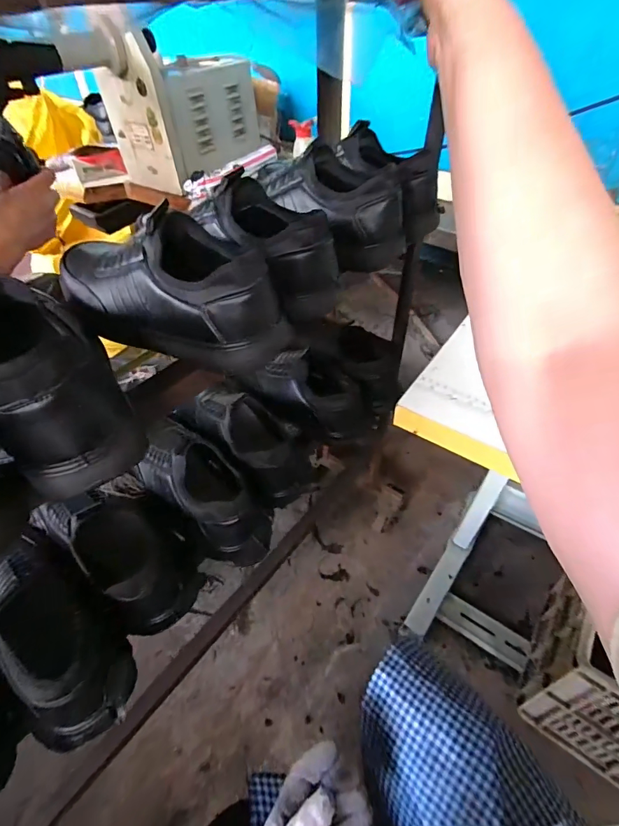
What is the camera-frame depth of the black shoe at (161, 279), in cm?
37.1
